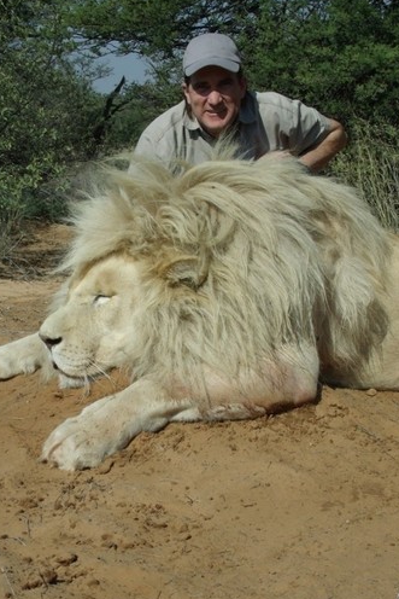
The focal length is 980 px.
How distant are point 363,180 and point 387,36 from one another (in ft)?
7.27

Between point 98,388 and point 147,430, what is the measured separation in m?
0.44

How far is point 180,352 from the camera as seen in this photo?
12.0ft

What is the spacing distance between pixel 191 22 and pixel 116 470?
9033 millimetres

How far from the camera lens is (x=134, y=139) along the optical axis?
1431 centimetres

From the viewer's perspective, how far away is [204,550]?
2.94m

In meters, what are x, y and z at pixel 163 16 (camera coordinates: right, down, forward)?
(-0.41, -3.24, 11.24)

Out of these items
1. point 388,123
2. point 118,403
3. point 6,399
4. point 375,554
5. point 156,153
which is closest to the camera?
point 375,554

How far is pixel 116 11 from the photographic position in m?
11.6

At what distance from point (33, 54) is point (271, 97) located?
19.3 ft

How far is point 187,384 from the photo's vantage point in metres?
3.62

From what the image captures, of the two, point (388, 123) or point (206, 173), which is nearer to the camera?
point (206, 173)

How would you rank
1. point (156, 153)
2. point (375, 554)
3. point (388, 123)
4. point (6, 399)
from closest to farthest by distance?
point (375, 554) → point (6, 399) → point (156, 153) → point (388, 123)

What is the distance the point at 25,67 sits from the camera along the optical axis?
10.2 metres

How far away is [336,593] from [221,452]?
0.94 m

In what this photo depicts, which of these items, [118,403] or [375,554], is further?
[118,403]

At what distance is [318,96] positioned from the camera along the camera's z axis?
397 inches

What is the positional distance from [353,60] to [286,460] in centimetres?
699

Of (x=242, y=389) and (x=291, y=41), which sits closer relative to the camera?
(x=242, y=389)

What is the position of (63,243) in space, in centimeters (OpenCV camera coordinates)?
(-154, -63, 1103)

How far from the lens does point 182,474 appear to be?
11.2 ft

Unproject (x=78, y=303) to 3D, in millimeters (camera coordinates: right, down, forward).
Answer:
(-471, 17, 3820)

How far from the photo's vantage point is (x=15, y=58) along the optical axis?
1009 centimetres
